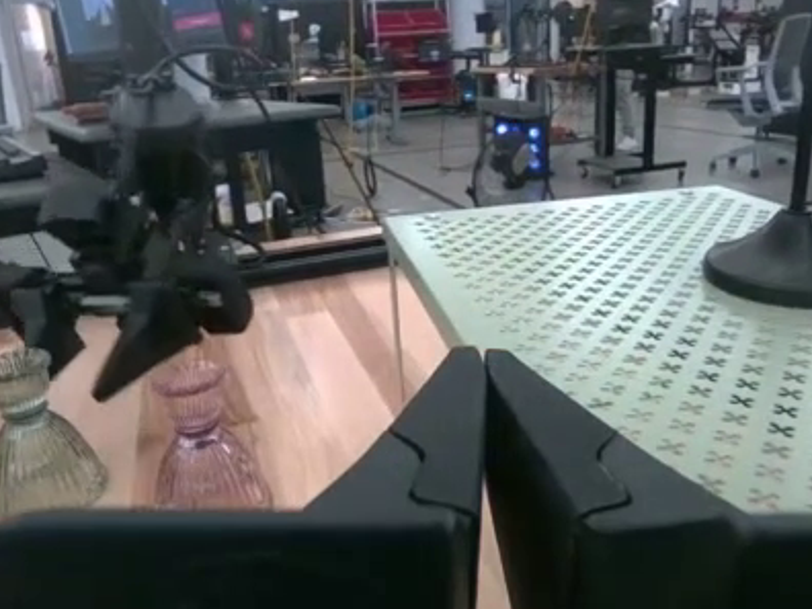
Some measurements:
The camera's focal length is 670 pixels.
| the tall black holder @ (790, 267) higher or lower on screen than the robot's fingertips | higher |
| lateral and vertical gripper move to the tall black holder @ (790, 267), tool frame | 0.13 meters to the right, then 0.04 meters down |
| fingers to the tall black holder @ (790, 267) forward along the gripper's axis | 0.15 meters |
